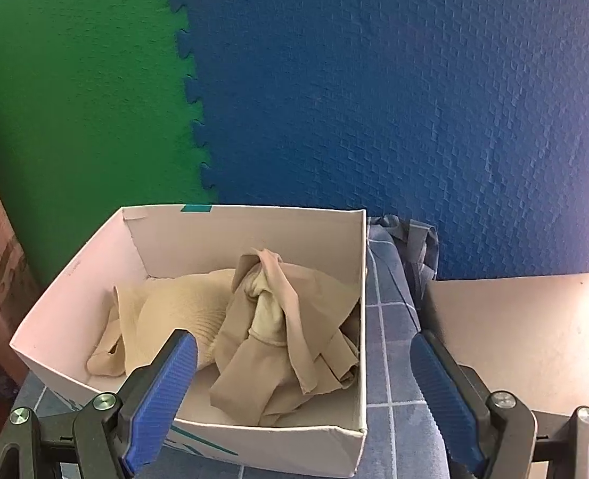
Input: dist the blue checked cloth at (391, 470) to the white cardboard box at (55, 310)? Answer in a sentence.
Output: It's about 33.4 cm.
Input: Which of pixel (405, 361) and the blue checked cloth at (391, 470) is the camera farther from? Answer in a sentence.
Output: Pixel (405, 361), it's more distant.
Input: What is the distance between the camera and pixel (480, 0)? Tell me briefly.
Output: About 29.7 cm.
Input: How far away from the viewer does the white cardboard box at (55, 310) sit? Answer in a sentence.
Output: That's 25.2 cm.
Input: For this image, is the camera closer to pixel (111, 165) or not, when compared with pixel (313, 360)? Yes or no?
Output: No.
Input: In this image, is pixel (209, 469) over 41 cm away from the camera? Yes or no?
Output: No.
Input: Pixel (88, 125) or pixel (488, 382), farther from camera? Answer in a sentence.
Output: It would be pixel (88, 125).
